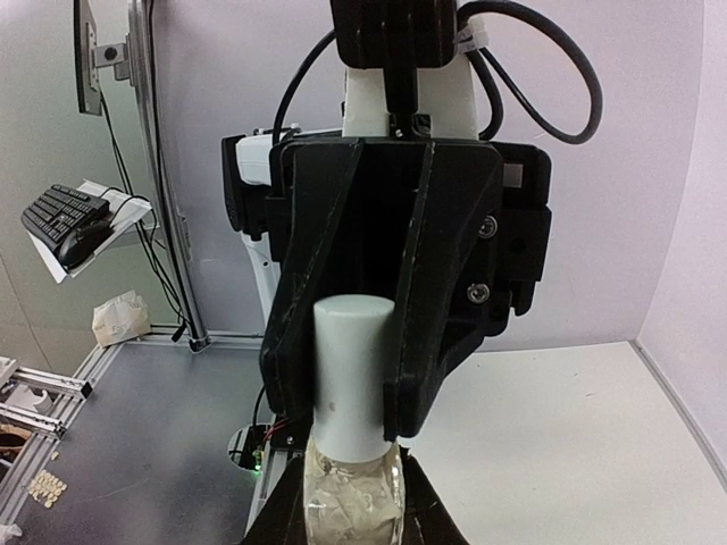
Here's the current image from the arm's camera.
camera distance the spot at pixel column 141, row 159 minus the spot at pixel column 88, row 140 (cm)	-27.2
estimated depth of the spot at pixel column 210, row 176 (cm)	66.6
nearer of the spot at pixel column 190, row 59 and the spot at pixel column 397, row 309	spot at pixel column 397, row 309
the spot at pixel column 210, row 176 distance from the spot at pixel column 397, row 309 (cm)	68.2
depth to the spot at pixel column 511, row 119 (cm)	59.4
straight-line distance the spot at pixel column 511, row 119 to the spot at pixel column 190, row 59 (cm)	55.9
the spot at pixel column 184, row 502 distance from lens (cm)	48.5
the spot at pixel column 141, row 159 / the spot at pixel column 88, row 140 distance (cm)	50.2
